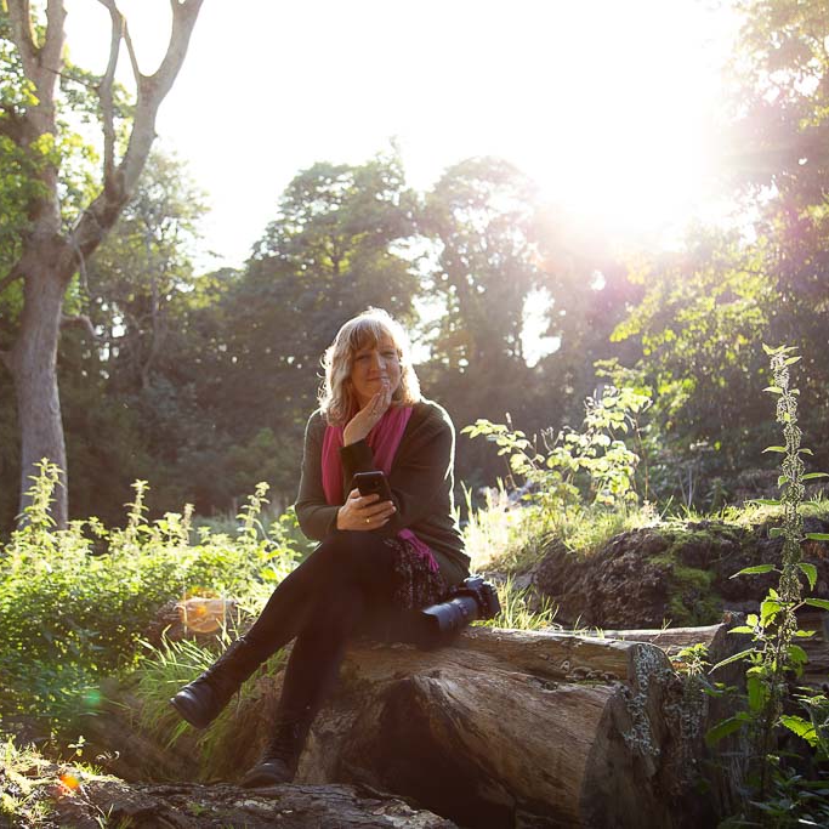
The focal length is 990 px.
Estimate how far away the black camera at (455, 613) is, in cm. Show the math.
Edges: (421, 627), (498, 591)
True size ≈ 32.8 cm
Apparent size = √((498 - 421)² + (627 - 591)²) = 85 px
Depth = focal length · true size / apparent size = 990 · 32.8 / 85 = 382.0 cm
